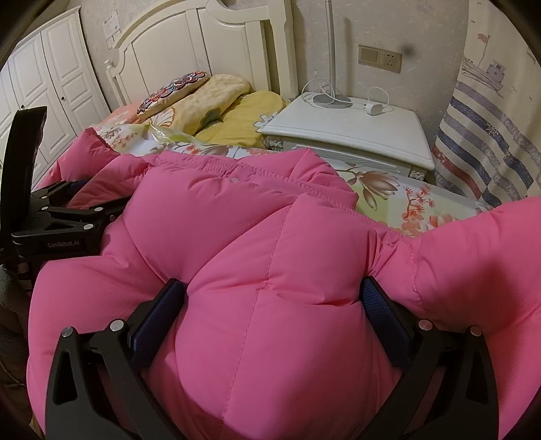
<question>I'd like to know which is nearer the camera: the spot at (241, 206) or the spot at (184, 113).</question>
<answer>The spot at (241, 206)</answer>
<question>Looking at this photo, is the spot at (192, 304) or the spot at (330, 62) farther from where the picture was taken?</question>
<answer>The spot at (330, 62)</answer>
<question>Along the viewing direction, how far away is the spot at (308, 259)?</question>
<answer>9.1 cm</answer>
<question>What's the distance from my viewpoint to the spot at (244, 208)?</question>
<answer>11.0 cm</answer>
<question>What is the direct line distance between the spot at (241, 206) and the spot at (330, 62)?</question>
<answer>80.3 cm</answer>
<question>What distance is the spot at (281, 141) from the camera at?</question>
<answer>61.3 cm</answer>
